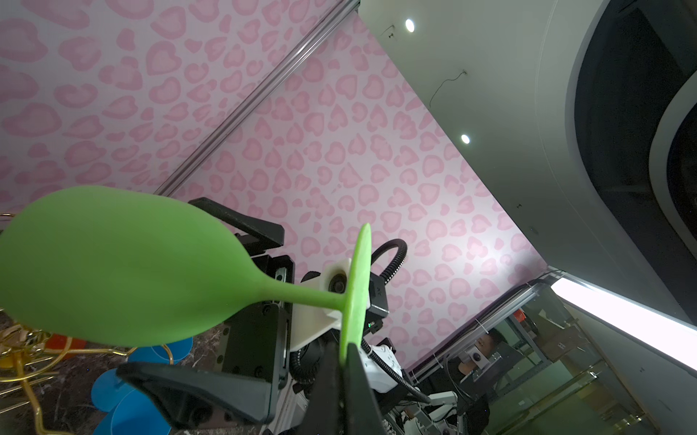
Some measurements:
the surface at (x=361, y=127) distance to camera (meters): 0.810
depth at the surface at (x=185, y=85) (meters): 0.584
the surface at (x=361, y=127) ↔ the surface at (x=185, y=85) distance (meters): 0.498
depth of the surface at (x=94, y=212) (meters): 0.114
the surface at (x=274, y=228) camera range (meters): 0.220
